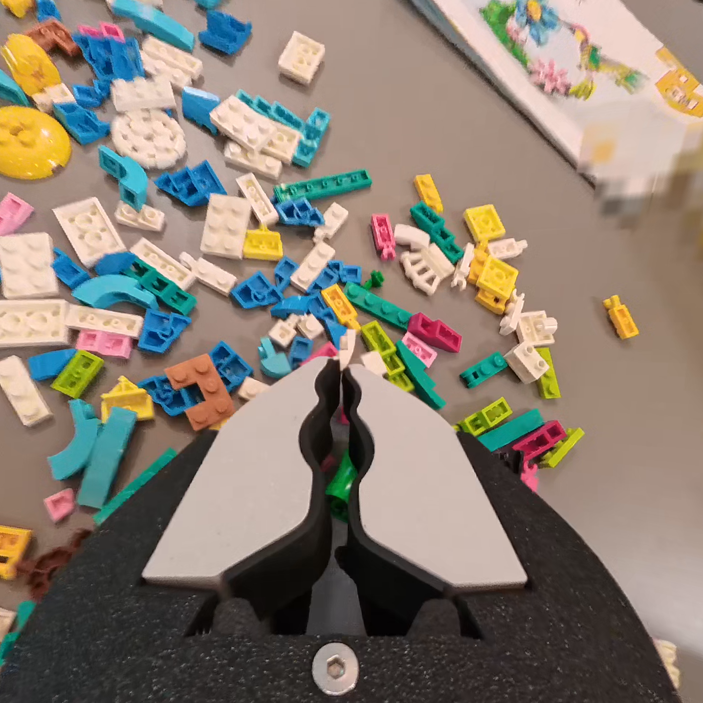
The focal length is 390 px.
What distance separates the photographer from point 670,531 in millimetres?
173

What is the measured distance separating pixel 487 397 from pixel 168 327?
0.134 meters

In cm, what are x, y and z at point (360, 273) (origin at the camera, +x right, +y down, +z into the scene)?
(0.4, -3.2, 17.6)

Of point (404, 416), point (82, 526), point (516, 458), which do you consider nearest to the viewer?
point (404, 416)

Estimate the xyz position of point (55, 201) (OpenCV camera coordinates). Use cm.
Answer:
(-11.5, -5.7, 15.8)

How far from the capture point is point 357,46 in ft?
0.755

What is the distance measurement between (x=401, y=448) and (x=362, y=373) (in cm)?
3.4

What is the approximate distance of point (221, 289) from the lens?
6.20 inches

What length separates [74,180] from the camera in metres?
0.163

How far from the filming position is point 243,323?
0.520ft

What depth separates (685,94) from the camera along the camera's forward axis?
0.284m

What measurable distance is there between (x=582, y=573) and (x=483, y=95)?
0.840 feet

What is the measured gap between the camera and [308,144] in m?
0.192

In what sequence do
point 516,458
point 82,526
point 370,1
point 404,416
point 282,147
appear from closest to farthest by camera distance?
1. point 404,416
2. point 82,526
3. point 516,458
4. point 282,147
5. point 370,1

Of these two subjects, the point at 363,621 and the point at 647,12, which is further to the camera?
the point at 647,12

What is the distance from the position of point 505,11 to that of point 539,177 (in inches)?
4.32

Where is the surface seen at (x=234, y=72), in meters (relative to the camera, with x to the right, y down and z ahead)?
(-0.056, -0.130, 0.203)

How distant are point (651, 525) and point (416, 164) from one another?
0.667 feet

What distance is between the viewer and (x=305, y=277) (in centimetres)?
16.7

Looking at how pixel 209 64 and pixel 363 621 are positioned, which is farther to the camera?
pixel 209 64

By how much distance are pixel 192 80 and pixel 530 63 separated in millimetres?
190

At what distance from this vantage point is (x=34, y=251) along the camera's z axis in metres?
0.144

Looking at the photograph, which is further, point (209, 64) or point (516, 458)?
point (209, 64)
